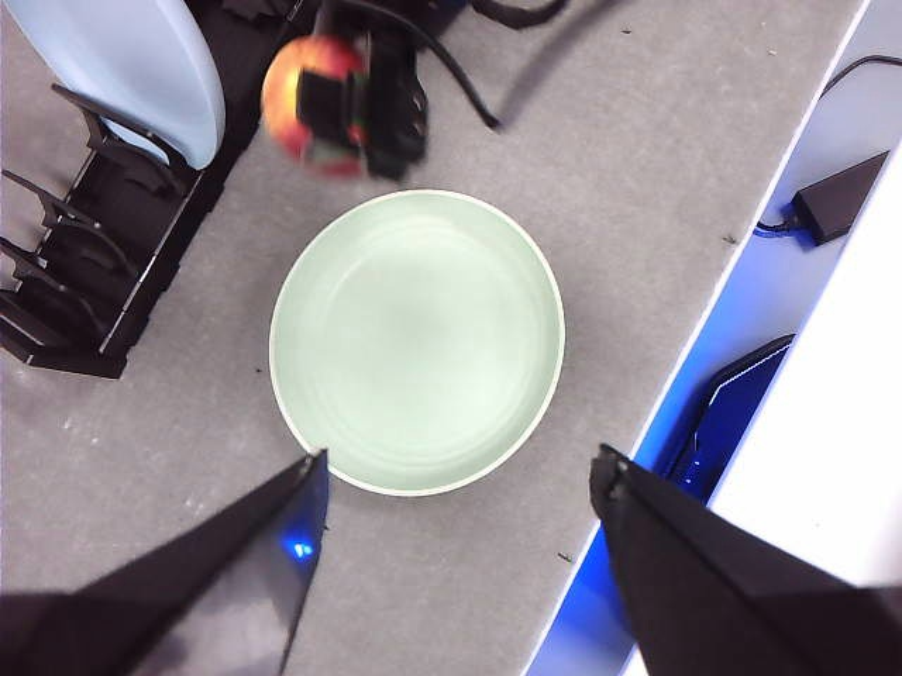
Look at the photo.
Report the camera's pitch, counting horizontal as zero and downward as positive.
approx. 72 deg
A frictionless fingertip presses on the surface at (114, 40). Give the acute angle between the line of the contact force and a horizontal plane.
approx. 29 deg
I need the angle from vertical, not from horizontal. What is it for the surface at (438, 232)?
approx. 70 deg
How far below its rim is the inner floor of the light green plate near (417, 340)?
approx. 2.0 centimeters
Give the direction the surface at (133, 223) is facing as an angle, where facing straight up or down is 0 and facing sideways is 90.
approx. 3 deg
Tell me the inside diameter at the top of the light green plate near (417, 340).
approx. 19.0 centimeters
